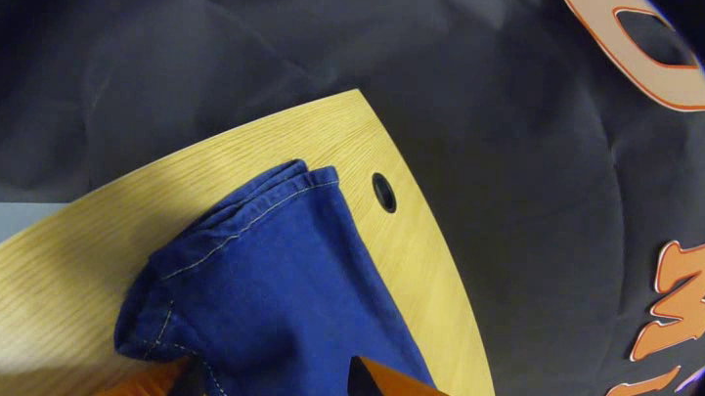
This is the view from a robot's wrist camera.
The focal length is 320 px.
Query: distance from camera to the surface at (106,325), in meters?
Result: 0.087 m
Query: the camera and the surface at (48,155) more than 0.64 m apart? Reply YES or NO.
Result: NO
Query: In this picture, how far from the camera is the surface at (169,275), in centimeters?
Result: 12.3 cm
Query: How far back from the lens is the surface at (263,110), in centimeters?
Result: 40.9 cm
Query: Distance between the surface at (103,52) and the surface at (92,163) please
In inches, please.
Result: 9.6 in
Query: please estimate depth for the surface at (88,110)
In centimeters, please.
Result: 33.6 cm
